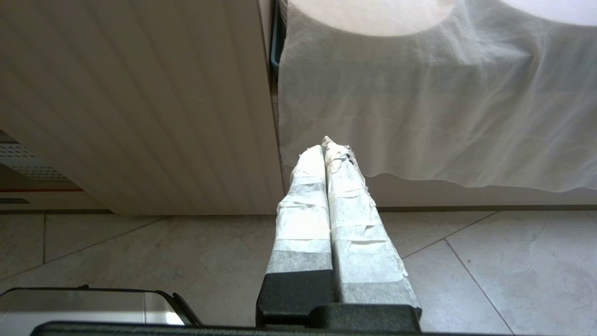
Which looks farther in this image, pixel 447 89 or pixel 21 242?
pixel 21 242

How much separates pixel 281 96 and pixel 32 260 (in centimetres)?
74.8

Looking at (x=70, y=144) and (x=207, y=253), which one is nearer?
(x=70, y=144)

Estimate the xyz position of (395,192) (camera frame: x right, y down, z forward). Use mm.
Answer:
(204, 47, 625)

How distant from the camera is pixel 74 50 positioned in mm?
319

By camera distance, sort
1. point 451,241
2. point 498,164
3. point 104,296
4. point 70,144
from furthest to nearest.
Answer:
point 451,241 > point 498,164 > point 70,144 > point 104,296

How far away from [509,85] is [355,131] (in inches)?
8.15

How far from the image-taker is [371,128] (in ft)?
1.456

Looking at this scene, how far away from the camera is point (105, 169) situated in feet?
1.742

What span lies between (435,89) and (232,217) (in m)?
0.544

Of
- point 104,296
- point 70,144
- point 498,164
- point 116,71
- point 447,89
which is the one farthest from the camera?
point 498,164

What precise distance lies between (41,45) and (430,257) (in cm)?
75.3

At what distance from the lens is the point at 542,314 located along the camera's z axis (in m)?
0.603

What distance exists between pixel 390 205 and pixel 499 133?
291mm

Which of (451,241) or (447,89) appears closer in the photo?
(447,89)

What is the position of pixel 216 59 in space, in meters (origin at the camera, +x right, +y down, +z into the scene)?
(-0.091, -0.122, 0.330)

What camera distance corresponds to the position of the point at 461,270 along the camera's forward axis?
65.4 centimetres

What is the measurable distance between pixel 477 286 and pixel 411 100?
1.587ft

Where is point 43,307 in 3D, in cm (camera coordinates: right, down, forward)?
(-34.3, 18.6, 39.6)

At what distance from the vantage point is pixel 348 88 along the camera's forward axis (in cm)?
38.4

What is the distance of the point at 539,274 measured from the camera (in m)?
0.643

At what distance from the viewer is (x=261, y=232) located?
719mm

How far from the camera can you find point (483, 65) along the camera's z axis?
0.359 metres
